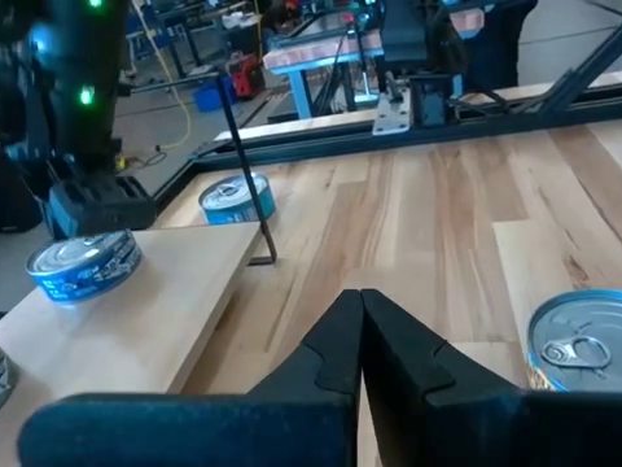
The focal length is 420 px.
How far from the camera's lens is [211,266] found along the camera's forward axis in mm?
350

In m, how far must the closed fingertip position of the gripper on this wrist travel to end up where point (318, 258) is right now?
0.291

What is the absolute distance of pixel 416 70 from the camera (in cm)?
51.8

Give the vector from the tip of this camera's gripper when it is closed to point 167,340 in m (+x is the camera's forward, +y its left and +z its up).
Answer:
(0.176, 0.110, -0.052)

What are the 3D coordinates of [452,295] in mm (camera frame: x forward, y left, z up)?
(318, -109, -47)

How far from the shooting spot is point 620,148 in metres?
0.438

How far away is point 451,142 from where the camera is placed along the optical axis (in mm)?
552

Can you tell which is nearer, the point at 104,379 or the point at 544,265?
the point at 104,379

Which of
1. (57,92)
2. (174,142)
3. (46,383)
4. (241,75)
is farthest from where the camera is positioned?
(241,75)

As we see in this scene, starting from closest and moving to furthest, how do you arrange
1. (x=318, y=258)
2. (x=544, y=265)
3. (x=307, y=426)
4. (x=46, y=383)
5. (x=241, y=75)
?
1. (x=307, y=426)
2. (x=46, y=383)
3. (x=544, y=265)
4. (x=318, y=258)
5. (x=241, y=75)

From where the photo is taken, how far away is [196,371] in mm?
315

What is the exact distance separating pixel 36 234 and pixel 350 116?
2.868 meters

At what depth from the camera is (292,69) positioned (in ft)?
5.278

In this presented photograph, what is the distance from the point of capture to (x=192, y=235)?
40.2cm

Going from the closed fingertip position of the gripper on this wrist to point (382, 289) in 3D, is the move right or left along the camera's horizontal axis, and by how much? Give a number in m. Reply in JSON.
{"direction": "right", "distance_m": 0.045}

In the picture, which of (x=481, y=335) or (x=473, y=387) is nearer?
(x=473, y=387)

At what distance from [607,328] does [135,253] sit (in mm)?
354

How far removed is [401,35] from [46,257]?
43.0 centimetres

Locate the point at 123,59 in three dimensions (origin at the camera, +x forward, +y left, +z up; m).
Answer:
(0.272, 0.120, 0.111)

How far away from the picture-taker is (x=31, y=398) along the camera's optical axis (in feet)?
0.875

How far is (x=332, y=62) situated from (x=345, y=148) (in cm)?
109.6

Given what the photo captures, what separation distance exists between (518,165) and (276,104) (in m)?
3.336

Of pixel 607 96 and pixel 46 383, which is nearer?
pixel 46 383

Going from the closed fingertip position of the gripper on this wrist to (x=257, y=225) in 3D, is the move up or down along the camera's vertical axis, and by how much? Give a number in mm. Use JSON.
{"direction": "up", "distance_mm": 28}

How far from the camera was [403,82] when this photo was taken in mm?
696

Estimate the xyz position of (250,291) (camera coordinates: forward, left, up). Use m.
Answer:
(0.383, 0.054, -0.052)

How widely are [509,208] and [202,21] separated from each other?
5524 millimetres
